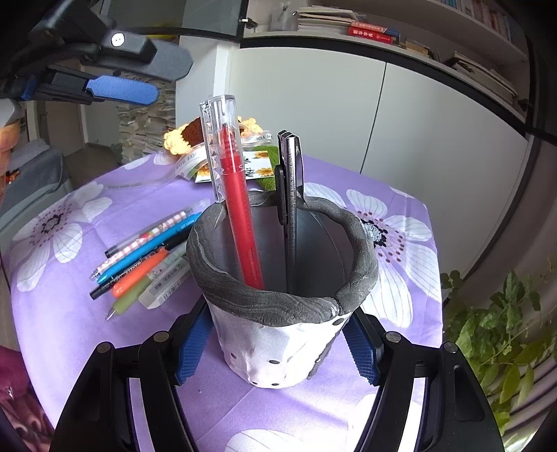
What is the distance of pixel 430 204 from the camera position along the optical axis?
546 mm

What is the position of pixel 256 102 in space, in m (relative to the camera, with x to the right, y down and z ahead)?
(-0.070, -0.470, 0.636)

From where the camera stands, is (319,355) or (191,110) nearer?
(319,355)

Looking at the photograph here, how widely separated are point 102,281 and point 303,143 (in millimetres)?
662

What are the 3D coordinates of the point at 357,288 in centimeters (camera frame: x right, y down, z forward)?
(2.8, 1.7, 6.8)

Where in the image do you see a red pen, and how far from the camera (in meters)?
(240, 216), 0.089 meters

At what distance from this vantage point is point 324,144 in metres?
0.619

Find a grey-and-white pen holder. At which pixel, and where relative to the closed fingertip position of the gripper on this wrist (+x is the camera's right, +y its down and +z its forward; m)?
(275,351), offset (-0.002, 0.008, -0.054)

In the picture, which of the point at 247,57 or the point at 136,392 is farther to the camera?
the point at 247,57

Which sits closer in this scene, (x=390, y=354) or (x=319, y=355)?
(x=390, y=354)

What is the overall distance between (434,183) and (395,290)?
1.723ft

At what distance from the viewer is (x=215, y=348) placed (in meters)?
0.130

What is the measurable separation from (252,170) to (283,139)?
0.227 m

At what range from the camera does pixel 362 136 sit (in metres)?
0.550

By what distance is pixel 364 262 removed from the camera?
7.5 cm

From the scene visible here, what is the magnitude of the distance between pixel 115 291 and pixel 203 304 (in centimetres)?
10.7

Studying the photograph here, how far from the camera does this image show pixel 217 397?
0.338ft

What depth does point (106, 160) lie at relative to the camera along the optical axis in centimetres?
176.8

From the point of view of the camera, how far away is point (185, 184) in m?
0.304
